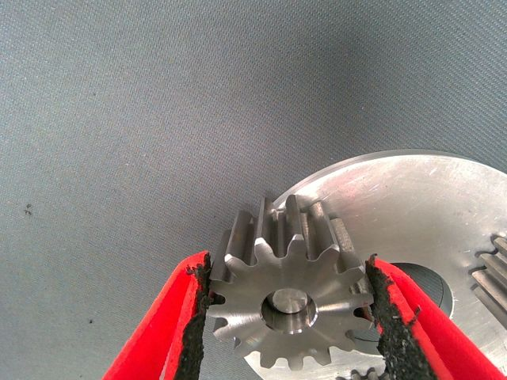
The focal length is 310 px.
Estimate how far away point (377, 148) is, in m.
0.11
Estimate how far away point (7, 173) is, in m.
0.12
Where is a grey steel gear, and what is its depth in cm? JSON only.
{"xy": [287, 273], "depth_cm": 8.1}
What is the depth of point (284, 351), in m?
0.09
